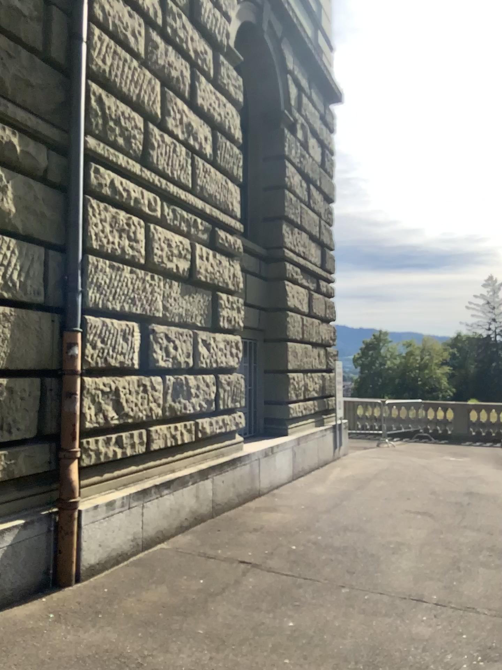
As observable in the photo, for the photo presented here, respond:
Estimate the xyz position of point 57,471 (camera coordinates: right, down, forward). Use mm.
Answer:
(-1469, 1093, 4215)

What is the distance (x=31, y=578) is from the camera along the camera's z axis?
3943 millimetres

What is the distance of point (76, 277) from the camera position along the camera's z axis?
4516 millimetres

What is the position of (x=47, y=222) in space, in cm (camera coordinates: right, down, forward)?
(-160, -83, 436)

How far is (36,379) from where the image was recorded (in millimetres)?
4176

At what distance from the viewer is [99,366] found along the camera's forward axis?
4723 millimetres

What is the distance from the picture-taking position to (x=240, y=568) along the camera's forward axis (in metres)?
4.51

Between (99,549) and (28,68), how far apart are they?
3817 millimetres

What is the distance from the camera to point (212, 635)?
11.3 feet

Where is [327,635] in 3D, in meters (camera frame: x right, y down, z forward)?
(0.48, 1.94, 3.47)

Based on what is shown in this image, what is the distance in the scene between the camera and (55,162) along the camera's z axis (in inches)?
178

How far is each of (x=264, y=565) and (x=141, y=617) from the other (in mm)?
1259

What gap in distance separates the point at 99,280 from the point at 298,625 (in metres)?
3.11

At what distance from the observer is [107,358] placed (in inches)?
190

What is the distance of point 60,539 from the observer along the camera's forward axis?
415 cm
